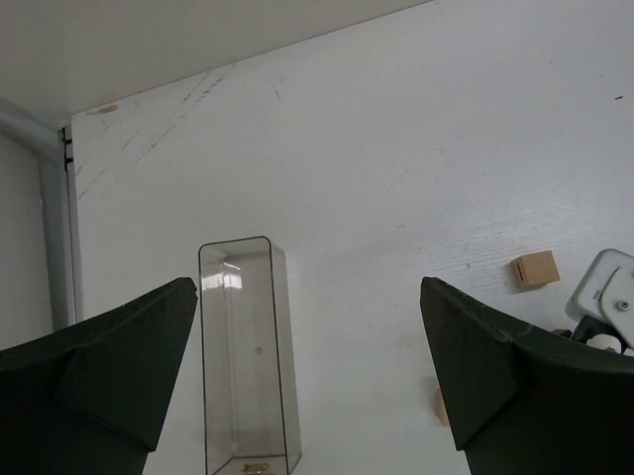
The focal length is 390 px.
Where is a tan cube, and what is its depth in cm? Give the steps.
Pixel: (533, 269)
Edges: (530, 254), (539, 285)
Span in the image = √((539 - 530)² + (285 - 254)²) = 32 px
Physical span ≈ 3.1 cm
Distance = focal length × physical span / span in the image = 390 × 3.1 / 32 = 37.8 cm
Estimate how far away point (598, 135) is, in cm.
41.3
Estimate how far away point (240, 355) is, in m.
0.430
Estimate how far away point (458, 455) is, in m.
0.375
